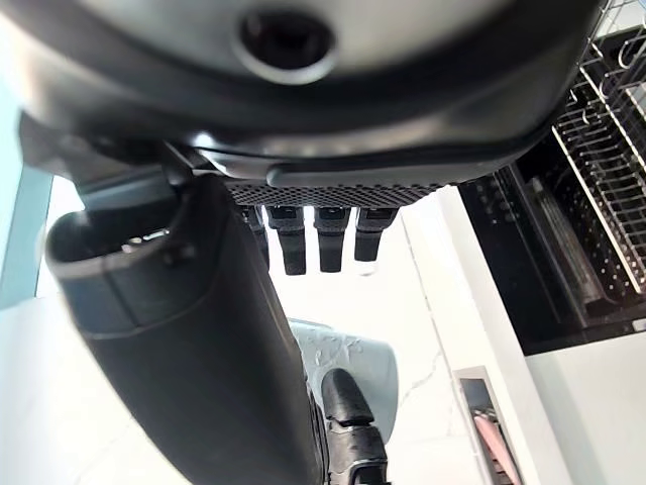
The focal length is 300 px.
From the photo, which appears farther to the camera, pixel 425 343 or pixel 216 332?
pixel 425 343

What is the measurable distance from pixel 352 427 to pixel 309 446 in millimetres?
53

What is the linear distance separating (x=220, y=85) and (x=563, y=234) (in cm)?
59.4

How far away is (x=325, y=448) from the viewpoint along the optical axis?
124 mm

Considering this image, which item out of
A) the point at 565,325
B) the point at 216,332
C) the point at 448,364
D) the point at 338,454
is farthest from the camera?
the point at 448,364

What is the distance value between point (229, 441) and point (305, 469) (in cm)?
3.6

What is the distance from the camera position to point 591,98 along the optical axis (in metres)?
0.542

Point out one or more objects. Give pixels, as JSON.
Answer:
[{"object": "cup", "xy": [356, 361]}]

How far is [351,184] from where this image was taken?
70 millimetres

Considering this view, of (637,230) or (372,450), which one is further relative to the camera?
(637,230)

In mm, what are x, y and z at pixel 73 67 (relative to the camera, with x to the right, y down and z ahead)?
(-36, -27, 44)

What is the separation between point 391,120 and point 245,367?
57mm

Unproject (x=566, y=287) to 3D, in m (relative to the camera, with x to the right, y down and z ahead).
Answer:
(0.365, 0.051, 0.456)

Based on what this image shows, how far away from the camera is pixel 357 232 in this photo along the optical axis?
14.8 cm

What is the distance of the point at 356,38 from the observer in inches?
1.77

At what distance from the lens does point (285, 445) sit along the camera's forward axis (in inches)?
3.08

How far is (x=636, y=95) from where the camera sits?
523mm

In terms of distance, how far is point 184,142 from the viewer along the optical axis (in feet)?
0.184
